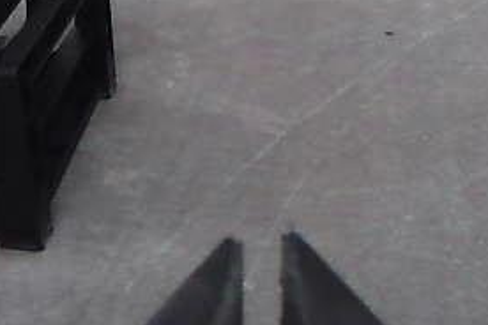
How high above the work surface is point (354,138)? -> 0.000 m
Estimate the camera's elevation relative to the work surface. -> 0.213 m
